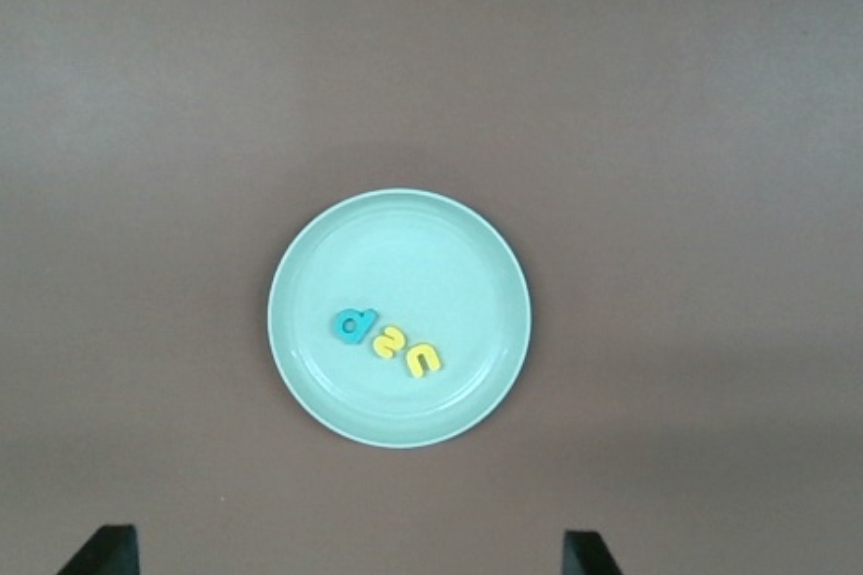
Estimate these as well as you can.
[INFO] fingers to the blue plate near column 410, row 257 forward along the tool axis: 39.8 cm.
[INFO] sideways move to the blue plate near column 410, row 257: Right by 1.9 cm.
